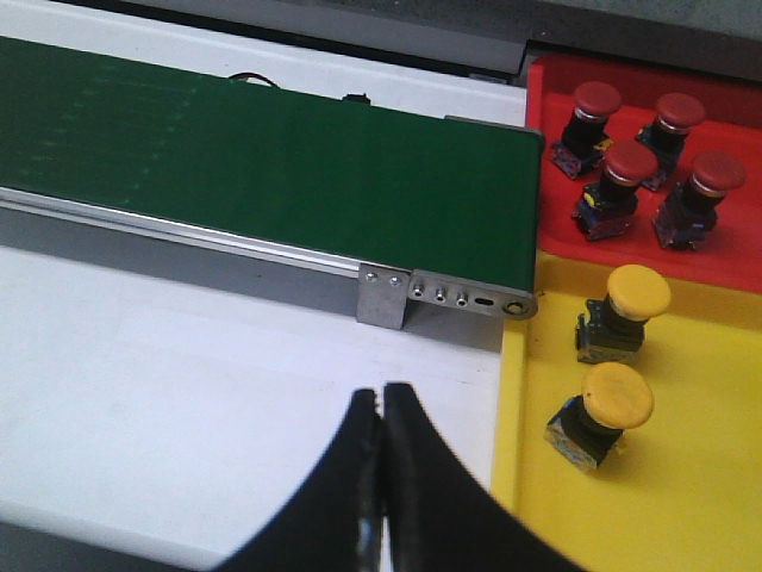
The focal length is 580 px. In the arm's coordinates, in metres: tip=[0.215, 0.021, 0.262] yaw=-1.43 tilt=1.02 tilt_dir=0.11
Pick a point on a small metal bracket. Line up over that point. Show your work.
Small metal bracket: pixel (382, 300)
Spot straight below the gripper: below the image
Offset right in the image ≈ 0.008 m
Offset up in the image ≈ 0.183 m
Image right, in the arm's axes = (cos(yaw), sin(yaw)) = (cos(-1.43), sin(-1.43)) = (0.140, -0.990)
Image up, in the arm's axes = (-sin(yaw), cos(yaw)) = (0.990, 0.140)
Move = offset right · image right + offset up · image up = 0.008 · (0.140, -0.990) + 0.183 · (0.990, 0.140) = (0.182, 0.018) m
Goal = tip + move = (0.215, 0.021) + (0.182, 0.018) = (0.397, 0.039) m
Distance to move = √(0.182² + 0.018²) = 0.183 m
Lined up already (within 0.02 m)? 0.183 ≥ 0.02, so no
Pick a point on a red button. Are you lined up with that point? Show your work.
Red button: pixel (597, 98)
Spot straight below the gripper: below the image
Offset right in the image ≈ 0.178 m
Offset up in the image ≈ 0.348 m
Image right, in the arm's axes = (cos(yaw), sin(yaw)) = (cos(-1.43), sin(-1.43)) = (0.140, -0.990)
Image up, in the arm's axes = (-sin(yaw), cos(yaw)) = (0.990, 0.140)
Move = offset right · image right + offset up · image up = 0.178 · (0.140, -0.990) + 0.348 · (0.990, 0.140) = (0.369, -0.128) m
Goal = tip + move = (0.215, 0.021) + (0.369, -0.128) = (0.584, -0.107) m
Distance to move = √(0.369² + (-0.128)²) = 0.391 m
Lined up (within 0.02 m)? 0.391 ≥ 0.02, so no
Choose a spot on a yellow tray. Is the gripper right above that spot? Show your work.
Yellow tray: pixel (670, 505)
Spot straight below the gripper: below the image
Offset right in the image ≈ 0.183 m
Offset up in the image ≈ 0.062 m
Image right, in the arm's axes = (cos(yaw), sin(yaw)) = (cos(-1.43), sin(-1.43)) = (0.140, -0.990)
Image up, in the arm's axes = (-sin(yaw), cos(yaw)) = (0.990, 0.140)
Move = offset right · image right + offset up · image up = 0.183 · (0.140, -0.990) + 0.062 · (0.990, 0.140) = (0.087, -0.172) m
Goal = tip + move = (0.215, 0.021) + (0.087, -0.172) = (0.302, -0.151) m
Distance to move = √(0.087² + (-0.172)²) = 0.193 m
Lined up (within 0.02 m)? 0.193 ≥ 0.02, so no
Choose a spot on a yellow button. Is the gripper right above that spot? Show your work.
Yellow button: pixel (638, 291)
Spot straight below the gripper: below the image
Offset right in the image ≈ 0.163 m
Offset up in the image ≈ 0.165 m
Image right, in the arm's axes = (cos(yaw), sin(yaw)) = (cos(-1.43), sin(-1.43)) = (0.140, -0.990)
Image up, in the arm's axes = (-sin(yaw), cos(yaw)) = (0.990, 0.140)
Move = offset right · image right + offset up · image up = 0.163 · (0.140, -0.990) + 0.165 · (0.990, 0.140) = (0.186, -0.138) m
Goal = tip + move = (0.215, 0.021) + (0.186, -0.138) = (0.401, -0.117) m
Distance to move = √(0.186² + (-0.138)²) = 0.232 m
Lined up (within 0.02 m)? 0.232 ≥ 0.02, so no
